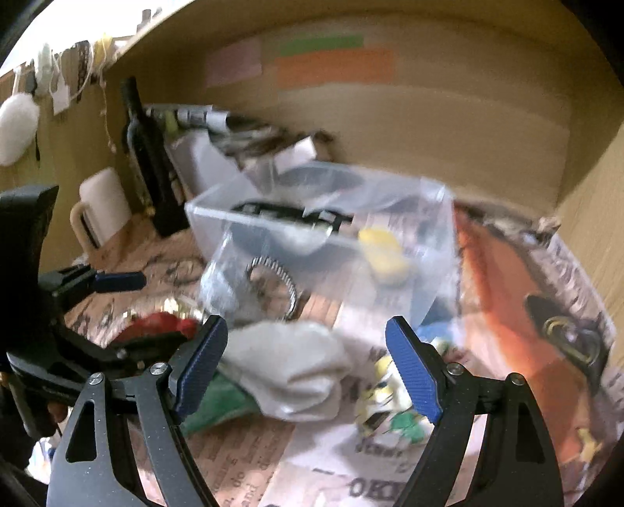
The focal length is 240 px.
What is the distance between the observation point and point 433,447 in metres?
0.04

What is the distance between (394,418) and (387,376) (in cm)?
3.2

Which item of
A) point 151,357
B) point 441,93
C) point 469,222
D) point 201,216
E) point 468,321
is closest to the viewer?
point 151,357

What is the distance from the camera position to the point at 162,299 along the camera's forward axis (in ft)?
0.77

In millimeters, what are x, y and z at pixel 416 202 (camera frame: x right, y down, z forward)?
(145, -73, 286)

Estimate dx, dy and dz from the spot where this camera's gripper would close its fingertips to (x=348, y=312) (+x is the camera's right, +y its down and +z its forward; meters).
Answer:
(0.036, 0.011, 0.078)

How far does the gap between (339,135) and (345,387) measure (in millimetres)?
376

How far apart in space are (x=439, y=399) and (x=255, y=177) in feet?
1.06

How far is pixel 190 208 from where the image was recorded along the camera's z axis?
0.23m

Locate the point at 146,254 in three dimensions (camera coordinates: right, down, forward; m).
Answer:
(-0.250, -0.006, 0.319)

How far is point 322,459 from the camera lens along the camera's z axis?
10.9cm

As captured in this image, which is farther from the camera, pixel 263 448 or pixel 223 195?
pixel 223 195

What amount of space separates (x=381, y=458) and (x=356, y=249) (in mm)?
144

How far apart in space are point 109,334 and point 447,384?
28.8 cm

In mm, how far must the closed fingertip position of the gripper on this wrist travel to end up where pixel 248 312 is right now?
72

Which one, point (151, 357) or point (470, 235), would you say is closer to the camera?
point (151, 357)

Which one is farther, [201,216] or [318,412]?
[201,216]

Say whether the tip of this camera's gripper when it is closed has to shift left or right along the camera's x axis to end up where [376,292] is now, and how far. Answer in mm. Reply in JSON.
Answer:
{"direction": "right", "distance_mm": 55}

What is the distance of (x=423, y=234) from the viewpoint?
298 mm

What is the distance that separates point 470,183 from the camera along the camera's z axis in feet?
1.03

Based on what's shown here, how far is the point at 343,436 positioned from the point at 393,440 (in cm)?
3.3

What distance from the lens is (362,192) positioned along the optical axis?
12.81 inches

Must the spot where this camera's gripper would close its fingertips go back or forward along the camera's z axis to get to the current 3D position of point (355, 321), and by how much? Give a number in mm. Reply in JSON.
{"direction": "forward", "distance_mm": 69}

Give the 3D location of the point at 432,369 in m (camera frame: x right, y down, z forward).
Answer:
(0.044, 0.039, 0.069)

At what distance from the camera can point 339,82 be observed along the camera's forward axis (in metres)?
0.31

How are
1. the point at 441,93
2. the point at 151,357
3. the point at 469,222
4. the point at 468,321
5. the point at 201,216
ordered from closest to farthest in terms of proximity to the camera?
the point at 151,357 → the point at 468,321 → the point at 201,216 → the point at 441,93 → the point at 469,222

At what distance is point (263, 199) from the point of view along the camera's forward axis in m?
0.34
